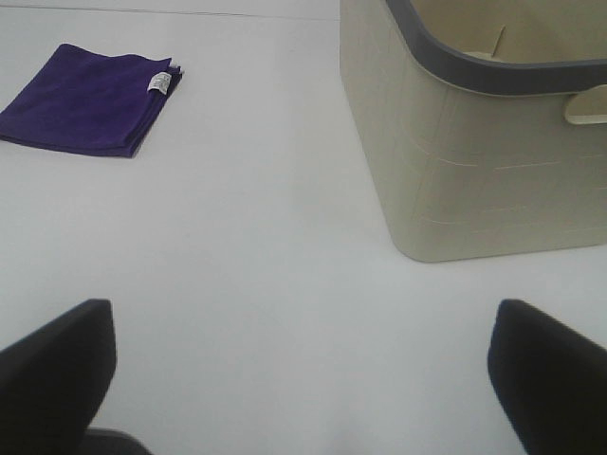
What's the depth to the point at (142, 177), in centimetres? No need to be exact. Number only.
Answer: 48
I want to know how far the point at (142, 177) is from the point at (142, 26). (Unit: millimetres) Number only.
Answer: 299
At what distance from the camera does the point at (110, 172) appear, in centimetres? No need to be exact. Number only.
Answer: 49
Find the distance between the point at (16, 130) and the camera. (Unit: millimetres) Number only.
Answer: 508
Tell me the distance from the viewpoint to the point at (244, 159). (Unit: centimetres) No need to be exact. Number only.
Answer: 51
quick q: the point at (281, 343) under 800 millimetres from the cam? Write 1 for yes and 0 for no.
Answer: 1
